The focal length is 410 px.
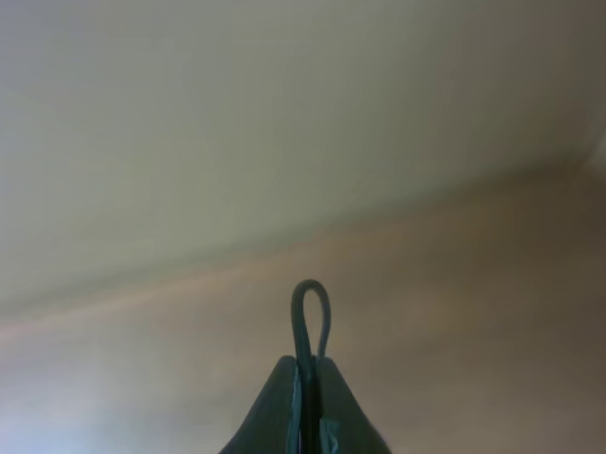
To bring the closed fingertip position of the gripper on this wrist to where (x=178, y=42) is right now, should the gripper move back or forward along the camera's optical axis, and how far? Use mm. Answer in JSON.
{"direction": "forward", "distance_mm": 281}

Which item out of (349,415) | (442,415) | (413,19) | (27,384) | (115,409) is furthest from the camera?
(27,384)

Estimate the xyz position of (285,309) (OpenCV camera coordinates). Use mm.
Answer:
(-22, 111, 549)

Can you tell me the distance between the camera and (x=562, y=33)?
0.461 m

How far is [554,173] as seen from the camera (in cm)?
63.4

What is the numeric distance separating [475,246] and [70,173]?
20.47 inches

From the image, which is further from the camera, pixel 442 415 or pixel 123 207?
pixel 123 207

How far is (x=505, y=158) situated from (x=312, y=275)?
336 mm

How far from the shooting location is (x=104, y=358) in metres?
0.538

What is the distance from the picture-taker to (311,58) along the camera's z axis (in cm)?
41.8

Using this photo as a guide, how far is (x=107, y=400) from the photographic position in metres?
0.502

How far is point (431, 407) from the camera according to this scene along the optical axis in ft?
1.467

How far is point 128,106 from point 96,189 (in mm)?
122

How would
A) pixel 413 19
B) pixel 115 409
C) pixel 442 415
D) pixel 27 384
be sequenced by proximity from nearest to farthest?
pixel 413 19 → pixel 442 415 → pixel 115 409 → pixel 27 384

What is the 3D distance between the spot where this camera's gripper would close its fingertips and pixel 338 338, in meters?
0.433

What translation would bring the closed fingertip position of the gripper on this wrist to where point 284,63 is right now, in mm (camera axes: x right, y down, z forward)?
(-19, -201, 320)

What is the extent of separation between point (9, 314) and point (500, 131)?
749 mm

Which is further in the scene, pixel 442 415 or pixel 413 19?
pixel 442 415

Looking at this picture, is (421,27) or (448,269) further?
(448,269)

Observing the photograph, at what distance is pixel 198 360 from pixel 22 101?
344 mm

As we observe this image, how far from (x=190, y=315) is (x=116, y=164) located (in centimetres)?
22.4

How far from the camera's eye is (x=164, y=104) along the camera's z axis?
41.9cm

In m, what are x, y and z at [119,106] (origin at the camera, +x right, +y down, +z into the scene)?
(-0.183, -0.120, 0.409)

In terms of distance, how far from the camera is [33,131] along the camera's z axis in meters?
0.408

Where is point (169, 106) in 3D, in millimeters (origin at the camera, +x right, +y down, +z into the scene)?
(-137, -124, 422)

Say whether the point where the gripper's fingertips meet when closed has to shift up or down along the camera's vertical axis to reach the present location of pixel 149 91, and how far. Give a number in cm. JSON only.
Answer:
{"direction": "up", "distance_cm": 16.9}

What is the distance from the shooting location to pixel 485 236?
22.71 inches
